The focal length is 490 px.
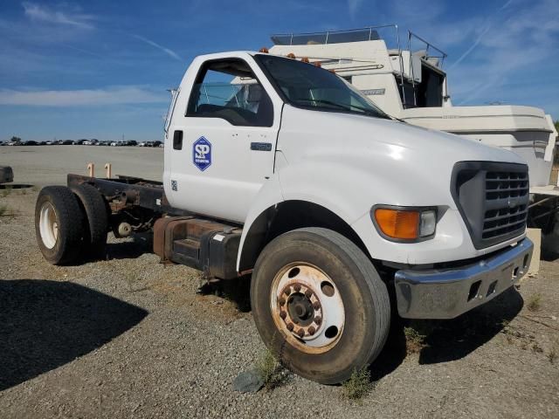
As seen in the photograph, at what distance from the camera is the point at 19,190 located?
14.9 meters

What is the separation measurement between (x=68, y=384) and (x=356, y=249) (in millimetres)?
2095

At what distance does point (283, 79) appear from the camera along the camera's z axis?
4.22 metres

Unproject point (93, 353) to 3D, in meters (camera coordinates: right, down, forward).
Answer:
(-1.41, 1.09, 3.73)

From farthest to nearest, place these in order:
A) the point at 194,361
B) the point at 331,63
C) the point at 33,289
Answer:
the point at 331,63 > the point at 33,289 > the point at 194,361

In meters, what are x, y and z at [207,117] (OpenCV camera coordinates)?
(-0.66, -0.84, 4.52)

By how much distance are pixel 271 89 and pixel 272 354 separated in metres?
2.09

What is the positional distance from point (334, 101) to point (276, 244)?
148cm

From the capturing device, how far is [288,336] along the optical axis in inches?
137

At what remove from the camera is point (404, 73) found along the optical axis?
8.34 m

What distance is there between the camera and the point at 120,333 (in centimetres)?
411

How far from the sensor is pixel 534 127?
20.1ft

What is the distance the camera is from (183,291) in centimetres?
527

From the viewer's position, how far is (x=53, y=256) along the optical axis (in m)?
6.04

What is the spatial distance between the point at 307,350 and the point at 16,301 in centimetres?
303

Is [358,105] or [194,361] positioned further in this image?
[358,105]

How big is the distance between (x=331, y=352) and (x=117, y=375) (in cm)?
148

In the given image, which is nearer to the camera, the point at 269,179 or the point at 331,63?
the point at 269,179

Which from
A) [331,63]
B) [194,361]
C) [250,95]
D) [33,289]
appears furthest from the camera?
[331,63]

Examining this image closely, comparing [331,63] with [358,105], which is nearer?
[358,105]

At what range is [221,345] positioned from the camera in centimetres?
396

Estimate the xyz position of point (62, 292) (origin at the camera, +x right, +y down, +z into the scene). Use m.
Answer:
(-2.23, 0.86, 5.08)

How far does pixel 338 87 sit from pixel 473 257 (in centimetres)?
210
